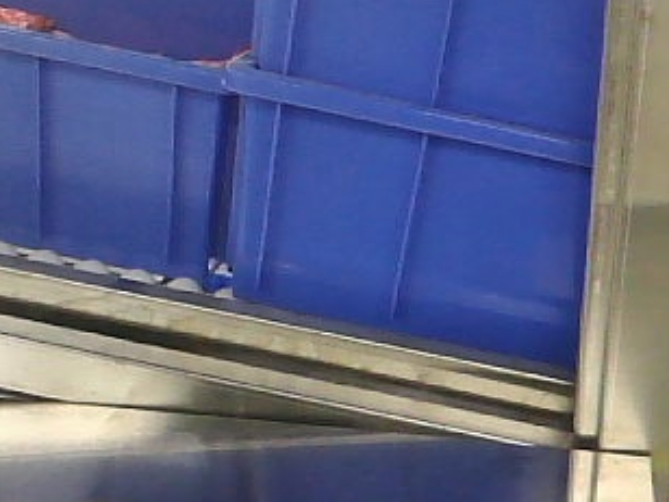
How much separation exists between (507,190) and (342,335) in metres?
0.151

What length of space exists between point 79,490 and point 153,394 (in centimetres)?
11.2

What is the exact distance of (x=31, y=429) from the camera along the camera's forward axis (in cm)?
71.2

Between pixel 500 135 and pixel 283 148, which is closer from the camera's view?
pixel 500 135

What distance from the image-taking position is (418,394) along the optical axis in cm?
73.7

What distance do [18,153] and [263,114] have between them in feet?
0.699

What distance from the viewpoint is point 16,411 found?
734 mm

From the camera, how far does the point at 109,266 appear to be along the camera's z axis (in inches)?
34.23

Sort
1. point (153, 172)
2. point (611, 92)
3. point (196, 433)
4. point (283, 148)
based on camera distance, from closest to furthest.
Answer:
point (611, 92) → point (196, 433) → point (283, 148) → point (153, 172)

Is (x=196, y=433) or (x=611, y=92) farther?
(x=196, y=433)

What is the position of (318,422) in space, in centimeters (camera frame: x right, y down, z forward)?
(-1.1, 11.6, 73.0)

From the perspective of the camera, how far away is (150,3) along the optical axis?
113.4 cm

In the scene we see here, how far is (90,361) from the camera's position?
0.742 metres

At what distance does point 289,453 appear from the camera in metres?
0.683

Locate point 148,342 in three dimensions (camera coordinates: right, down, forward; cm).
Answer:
(-13.0, 6.5, 78.0)

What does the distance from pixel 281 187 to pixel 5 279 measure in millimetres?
201

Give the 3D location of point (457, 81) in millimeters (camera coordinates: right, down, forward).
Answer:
(81, -112, 718)

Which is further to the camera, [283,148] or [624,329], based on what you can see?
[283,148]

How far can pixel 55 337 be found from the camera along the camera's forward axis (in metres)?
0.755

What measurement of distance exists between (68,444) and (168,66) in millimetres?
267

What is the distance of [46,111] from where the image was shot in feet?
2.716

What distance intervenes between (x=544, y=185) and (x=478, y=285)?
0.088 metres

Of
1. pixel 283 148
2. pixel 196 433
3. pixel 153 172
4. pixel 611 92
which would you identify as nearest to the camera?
pixel 611 92
